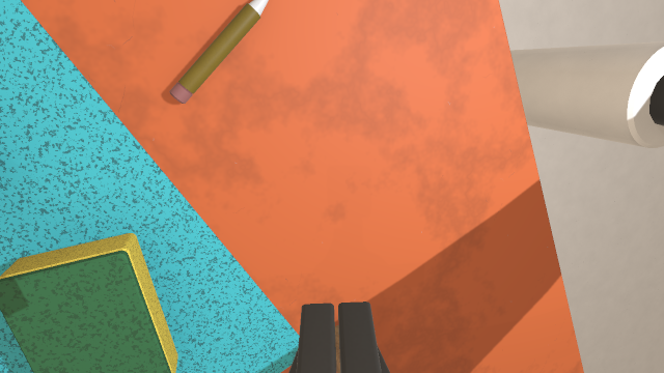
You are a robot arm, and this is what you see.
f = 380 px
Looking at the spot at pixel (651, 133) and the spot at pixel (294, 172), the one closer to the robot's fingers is the spot at pixel (294, 172).
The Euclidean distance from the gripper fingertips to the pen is 186mm.
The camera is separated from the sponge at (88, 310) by 221mm.
